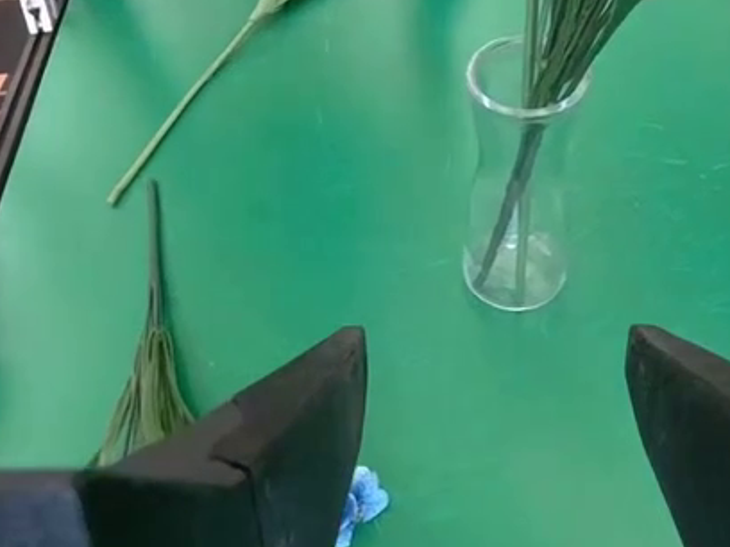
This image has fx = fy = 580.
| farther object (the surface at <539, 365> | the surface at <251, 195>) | The surface at <251, 195> |
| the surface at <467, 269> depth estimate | 0.316 metres |
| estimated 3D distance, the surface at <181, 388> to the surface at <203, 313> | 0.045 metres |
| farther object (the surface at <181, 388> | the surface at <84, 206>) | The surface at <84, 206> |
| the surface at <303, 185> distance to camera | 0.388 metres |
